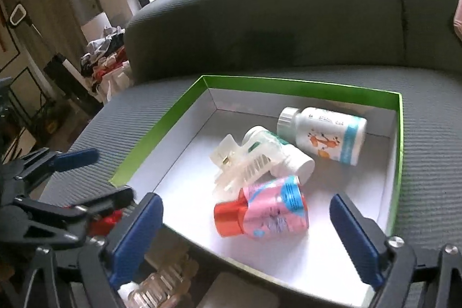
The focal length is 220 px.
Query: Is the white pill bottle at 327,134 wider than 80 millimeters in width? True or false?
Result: False
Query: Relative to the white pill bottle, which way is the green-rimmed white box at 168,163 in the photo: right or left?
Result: Left
